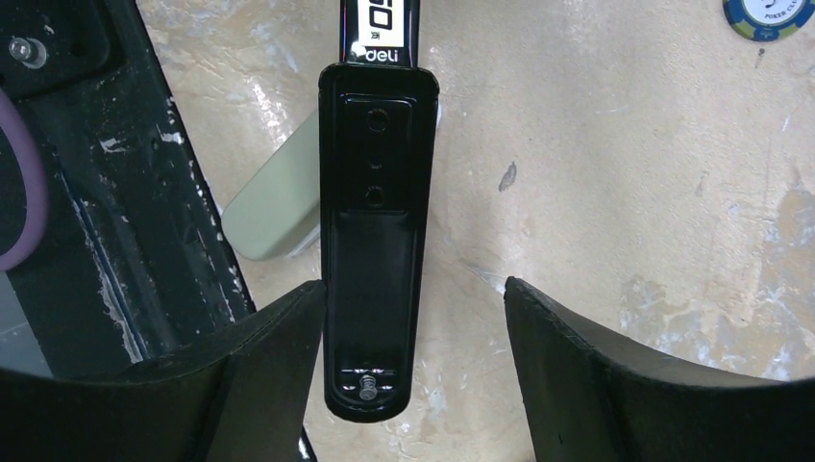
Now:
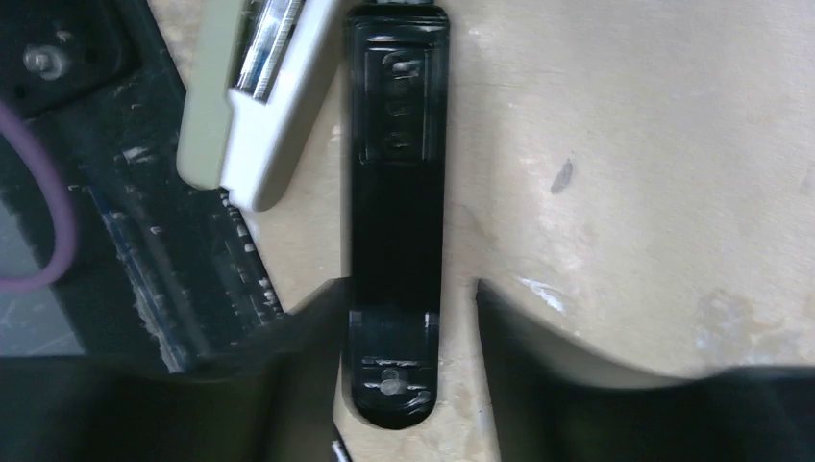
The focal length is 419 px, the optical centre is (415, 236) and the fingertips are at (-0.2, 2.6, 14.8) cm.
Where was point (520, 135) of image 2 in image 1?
[472, 139]
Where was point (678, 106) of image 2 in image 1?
[600, 120]
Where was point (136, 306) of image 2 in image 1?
[102, 293]
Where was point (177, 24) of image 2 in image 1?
[164, 27]
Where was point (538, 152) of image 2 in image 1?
[487, 155]
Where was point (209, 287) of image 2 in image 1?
[178, 275]
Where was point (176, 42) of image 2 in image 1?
[162, 44]
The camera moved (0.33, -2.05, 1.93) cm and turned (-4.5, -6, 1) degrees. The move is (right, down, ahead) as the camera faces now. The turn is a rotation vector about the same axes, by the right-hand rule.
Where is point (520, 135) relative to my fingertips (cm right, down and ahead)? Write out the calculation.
Same point in image 1: (472, 139)
Lens distortion: small
Without the rotation = (472, 139) rotated by (4.5, 6, -1) degrees = (517, 100)
Disparity in y = 100 - 135 = -35 px
Pixels from centre = 100 - 236 = -136 px
Depth = (focal length * move down - pixels from centre * move ahead) / disparity = (419 * (-2.05) - (-136) * 1.93) / (-35) = (-858.95 - (-262.48)) / (-35) = -596.47 / (-35) = 17.0 cm
Right of the camera = (x - centre x) * depth / focal length = (520 - 415) * 17.0 / 419 = 4.3 cm
Down from the camera = (y - centre y) * depth / focal length = (135 - 236) * 17.0 / 419 = -4.1 cm
Offset = (right, down, depth) - fingertips = (4.3, -4.1, 17.0) - (-0.2, 2.6, 14.8) = (4.5, -6.7, 2.2) cm
Between the fingers? no
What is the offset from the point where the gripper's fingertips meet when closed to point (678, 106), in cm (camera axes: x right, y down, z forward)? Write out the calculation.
Same point in image 1: (600, 120)
Lens distortion: small
Without the rotation = (600, 120) rotated by (4.5, 6, -1) degrees = (659, 72)
Disparity in y = 72 - 106 = -34 px
Pixels from centre = 72 - 236 = -164 px
Depth = (focal length * move down - pixels from centre * move ahead) / disparity = (419 * (-2.05) - (-164) * 1.93) / (-34) = (-858.95 - (-316.52)) / (-34) = -542.43 / (-34) = 16.0 cm
Right of the camera = (x - centre x) * depth / focal length = (678 - 415) * 16.0 / 419 = 10.0 cm
Down from the camera = (y - centre y) * depth / focal length = (106 - 236) * 16.0 / 419 = -5.0 cm
Offset = (right, down, depth) - fingertips = (10.0, -5.0, 16.0) - (-0.2, 2.6, 14.8) = (10.2, -7.6, 1.2) cm
Between the fingers? no
